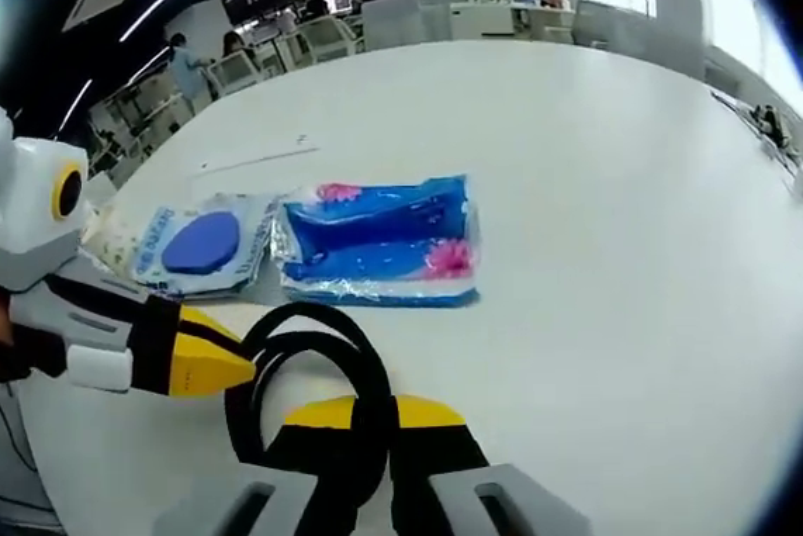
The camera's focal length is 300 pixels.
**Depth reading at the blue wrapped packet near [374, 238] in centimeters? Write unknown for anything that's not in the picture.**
19.6 cm

